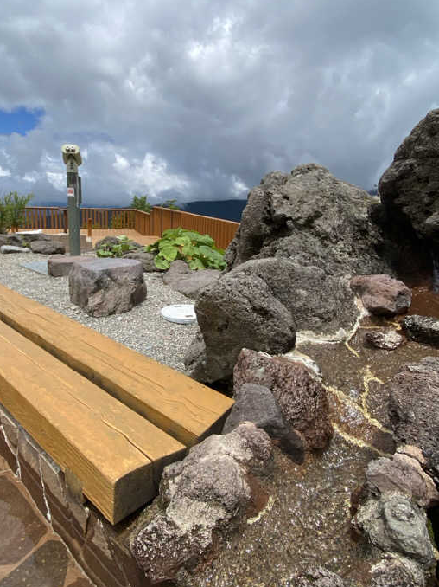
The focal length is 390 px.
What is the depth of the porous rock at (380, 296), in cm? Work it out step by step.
Endpoints: (353, 292), (411, 292)
Physical size ≈ 36.6 cm
Size in pixels = 411 - 353 = 58 px
Depth = focal length * physical size / size in pixels = 390 * 36.6 / 58 = 246.1 cm
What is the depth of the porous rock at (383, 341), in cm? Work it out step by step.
Endpoints: (364, 340), (403, 340)
Physical size ≈ 22.1 cm
Size in pixels = 403 - 364 = 39 px
Depth = focal length * physical size / size in pixels = 390 * 22.1 / 39 = 221.0 cm
